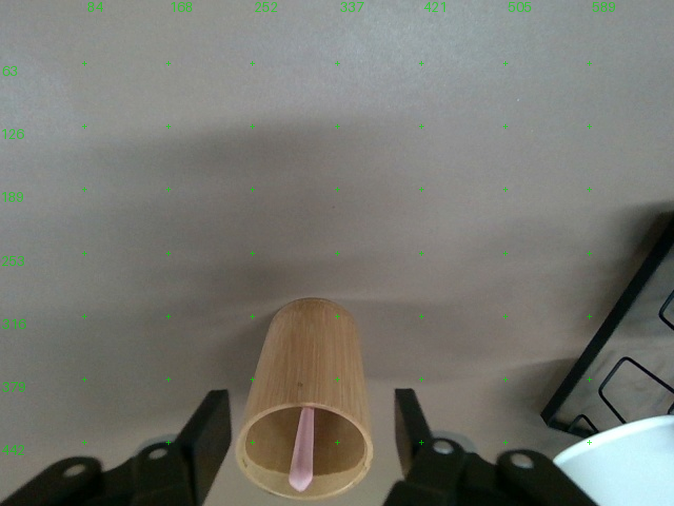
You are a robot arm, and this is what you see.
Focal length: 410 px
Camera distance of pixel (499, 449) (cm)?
41.3
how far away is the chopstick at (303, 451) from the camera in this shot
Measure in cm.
18.9
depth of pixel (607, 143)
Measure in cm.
30.0
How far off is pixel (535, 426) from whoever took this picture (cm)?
40.1
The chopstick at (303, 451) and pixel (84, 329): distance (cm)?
26.6
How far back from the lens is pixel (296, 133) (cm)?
29.5
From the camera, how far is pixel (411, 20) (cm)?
26.9
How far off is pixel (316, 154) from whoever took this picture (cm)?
30.1
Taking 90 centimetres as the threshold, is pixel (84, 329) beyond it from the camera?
No.
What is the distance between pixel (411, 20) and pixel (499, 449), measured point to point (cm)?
40.0
